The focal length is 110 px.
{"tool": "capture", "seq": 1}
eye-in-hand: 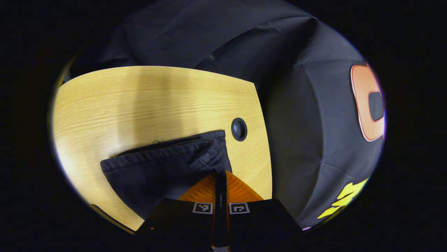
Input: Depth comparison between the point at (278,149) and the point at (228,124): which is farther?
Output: The point at (278,149) is further away.
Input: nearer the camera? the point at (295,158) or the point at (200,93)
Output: The closer one is the point at (200,93).
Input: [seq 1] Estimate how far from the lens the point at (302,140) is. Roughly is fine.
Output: Roughly 29 cm from the viewpoint.
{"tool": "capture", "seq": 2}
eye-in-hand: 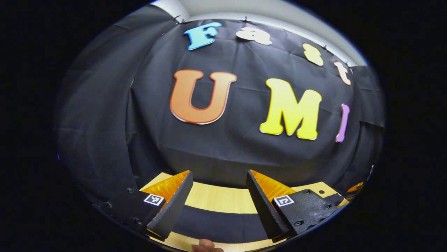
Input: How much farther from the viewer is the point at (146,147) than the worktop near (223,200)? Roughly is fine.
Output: Estimated 10 cm.
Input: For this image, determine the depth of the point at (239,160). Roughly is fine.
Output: I'd say 49 cm.
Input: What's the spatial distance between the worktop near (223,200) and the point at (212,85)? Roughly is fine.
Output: They're about 58 cm apart.
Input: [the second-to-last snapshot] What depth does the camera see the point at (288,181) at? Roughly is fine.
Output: I'd estimate 35 cm.
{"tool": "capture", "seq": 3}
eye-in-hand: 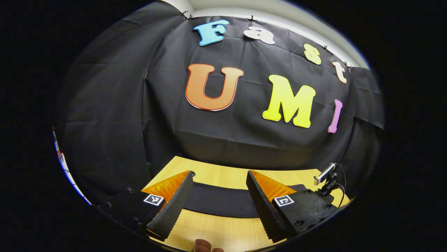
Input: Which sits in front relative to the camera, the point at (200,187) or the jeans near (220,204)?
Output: Pretty sure it's the jeans near (220,204).
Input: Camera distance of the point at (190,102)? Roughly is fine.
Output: It's about 56 cm away.
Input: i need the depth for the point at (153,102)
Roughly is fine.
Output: Roughly 54 cm from the viewpoint.
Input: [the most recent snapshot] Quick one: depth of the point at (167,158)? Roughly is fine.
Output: 67 cm.
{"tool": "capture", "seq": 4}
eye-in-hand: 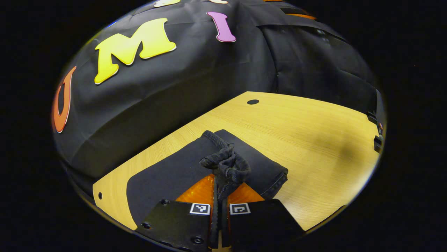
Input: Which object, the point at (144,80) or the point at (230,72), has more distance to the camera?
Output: Probably the point at (230,72).
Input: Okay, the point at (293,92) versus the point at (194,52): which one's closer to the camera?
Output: Pretty sure it's the point at (194,52).
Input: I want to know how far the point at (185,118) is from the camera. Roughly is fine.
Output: Estimated at 45 cm.
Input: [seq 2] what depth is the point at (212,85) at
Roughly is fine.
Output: Looks like 47 cm.
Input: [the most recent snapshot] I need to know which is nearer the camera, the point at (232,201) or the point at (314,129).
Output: I'd say the point at (232,201).
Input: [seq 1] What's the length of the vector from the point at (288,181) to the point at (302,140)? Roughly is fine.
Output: It comes to 21 cm.
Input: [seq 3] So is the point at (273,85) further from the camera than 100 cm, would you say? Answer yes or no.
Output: No
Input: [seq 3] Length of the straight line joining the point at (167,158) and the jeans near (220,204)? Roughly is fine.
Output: approx 52 cm
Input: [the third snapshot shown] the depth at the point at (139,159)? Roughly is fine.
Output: The camera is 57 cm from the point at (139,159).
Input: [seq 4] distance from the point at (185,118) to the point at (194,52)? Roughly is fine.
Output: Just about 32 cm.
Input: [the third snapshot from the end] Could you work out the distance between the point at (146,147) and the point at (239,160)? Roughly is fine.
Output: Roughly 50 cm in a straight line.
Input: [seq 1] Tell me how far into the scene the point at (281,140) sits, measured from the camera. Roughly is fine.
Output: Somewhere near 35 cm.
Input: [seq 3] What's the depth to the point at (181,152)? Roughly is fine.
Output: 65 cm from the camera.
